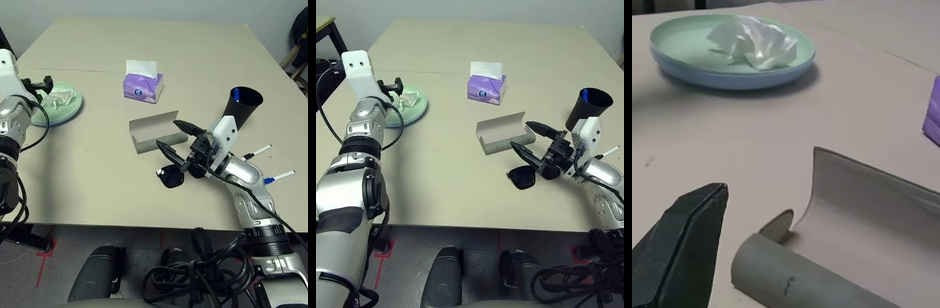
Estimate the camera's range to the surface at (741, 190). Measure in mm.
298 mm

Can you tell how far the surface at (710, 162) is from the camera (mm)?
324 mm

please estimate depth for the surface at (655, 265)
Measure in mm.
85 mm

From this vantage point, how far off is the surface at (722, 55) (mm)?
501 mm

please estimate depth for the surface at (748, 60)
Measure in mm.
487 mm

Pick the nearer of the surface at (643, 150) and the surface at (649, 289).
the surface at (649, 289)

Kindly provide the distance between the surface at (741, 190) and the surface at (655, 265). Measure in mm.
213 mm

